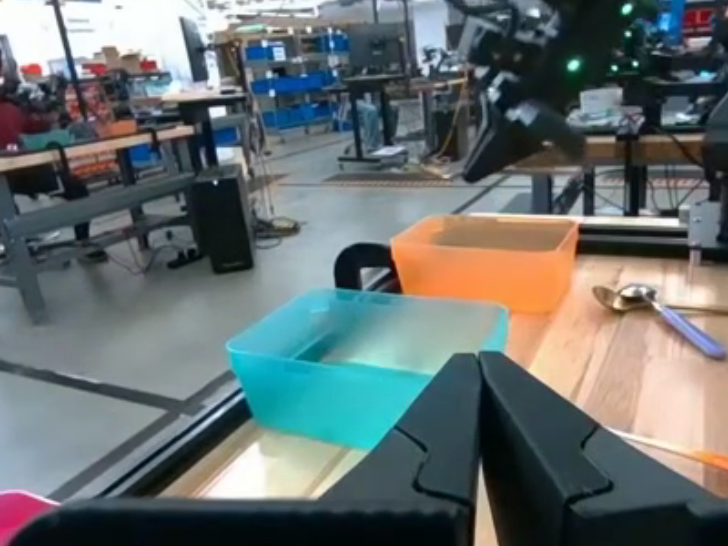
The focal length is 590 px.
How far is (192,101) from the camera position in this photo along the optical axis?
12.992 feet

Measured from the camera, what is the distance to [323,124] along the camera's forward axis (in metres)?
6.076

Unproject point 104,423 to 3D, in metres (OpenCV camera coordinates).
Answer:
(-0.930, 0.544, 2.231)

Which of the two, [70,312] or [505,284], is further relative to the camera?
[70,312]

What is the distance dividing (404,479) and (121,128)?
144.46 inches

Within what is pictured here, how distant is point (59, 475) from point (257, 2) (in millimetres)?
4410

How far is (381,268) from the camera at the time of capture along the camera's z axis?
0.712m

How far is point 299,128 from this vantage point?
597.6 cm

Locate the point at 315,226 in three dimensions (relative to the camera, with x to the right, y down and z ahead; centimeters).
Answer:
(-33.9, -33.8, 437.3)

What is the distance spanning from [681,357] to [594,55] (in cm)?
26.1

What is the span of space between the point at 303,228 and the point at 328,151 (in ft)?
6.510

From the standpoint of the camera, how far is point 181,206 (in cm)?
449.1

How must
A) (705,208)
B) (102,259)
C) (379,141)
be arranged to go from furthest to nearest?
(379,141) > (102,259) > (705,208)

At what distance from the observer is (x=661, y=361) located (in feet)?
1.500

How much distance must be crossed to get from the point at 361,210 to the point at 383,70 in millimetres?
1619

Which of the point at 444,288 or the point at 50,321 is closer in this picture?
the point at 444,288

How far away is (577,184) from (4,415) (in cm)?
234.4

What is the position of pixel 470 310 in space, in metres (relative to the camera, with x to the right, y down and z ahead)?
(0.083, 0.029, 0.451)

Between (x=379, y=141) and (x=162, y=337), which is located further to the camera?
(x=379, y=141)

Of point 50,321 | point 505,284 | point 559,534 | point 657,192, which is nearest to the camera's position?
point 559,534

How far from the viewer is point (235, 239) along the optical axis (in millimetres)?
3777

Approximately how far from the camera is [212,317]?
305.8 cm

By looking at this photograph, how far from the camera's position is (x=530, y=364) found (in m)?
0.483
